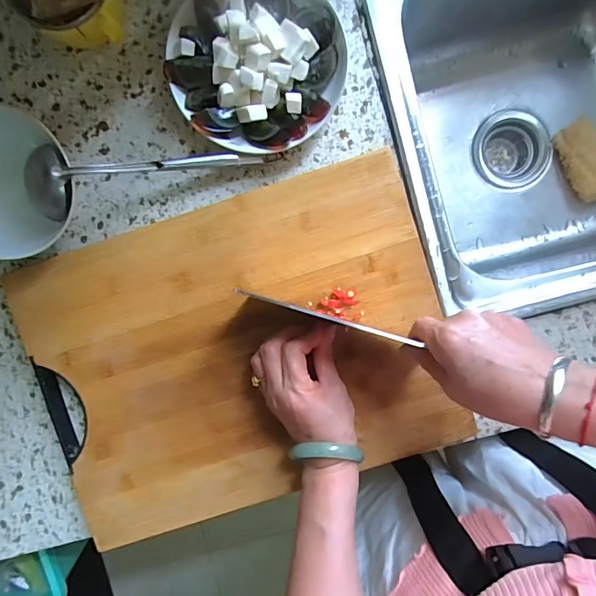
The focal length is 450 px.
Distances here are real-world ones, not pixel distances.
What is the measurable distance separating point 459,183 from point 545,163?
0.13 metres

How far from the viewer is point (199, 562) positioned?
1304mm

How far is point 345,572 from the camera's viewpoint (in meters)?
0.35

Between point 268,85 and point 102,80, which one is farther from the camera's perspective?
point 102,80

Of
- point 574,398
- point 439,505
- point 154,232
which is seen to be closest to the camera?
point 574,398

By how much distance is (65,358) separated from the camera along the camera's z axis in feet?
1.45

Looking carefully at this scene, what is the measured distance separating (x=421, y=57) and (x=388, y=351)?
432mm

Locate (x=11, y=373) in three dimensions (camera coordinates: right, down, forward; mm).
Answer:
(-297, 78, 472)

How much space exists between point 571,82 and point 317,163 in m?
0.46

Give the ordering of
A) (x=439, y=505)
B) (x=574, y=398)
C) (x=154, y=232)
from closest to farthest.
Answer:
1. (x=574, y=398)
2. (x=439, y=505)
3. (x=154, y=232)

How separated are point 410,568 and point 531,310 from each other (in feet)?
0.86

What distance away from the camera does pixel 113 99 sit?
1.498 ft

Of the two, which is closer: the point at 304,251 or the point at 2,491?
the point at 304,251

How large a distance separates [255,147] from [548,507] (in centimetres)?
40.1

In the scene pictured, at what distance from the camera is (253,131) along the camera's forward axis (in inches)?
16.99

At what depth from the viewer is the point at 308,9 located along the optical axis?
41.8cm

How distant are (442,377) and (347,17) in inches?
14.09

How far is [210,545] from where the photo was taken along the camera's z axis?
1296mm

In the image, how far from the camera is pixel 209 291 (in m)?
0.43

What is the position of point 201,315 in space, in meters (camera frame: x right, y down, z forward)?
(-0.092, 0.017, 0.434)

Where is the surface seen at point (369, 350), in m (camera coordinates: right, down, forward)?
(0.070, 0.052, 0.437)

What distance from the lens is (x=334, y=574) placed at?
34.3 centimetres

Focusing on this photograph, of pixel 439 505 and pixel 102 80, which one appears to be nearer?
pixel 439 505
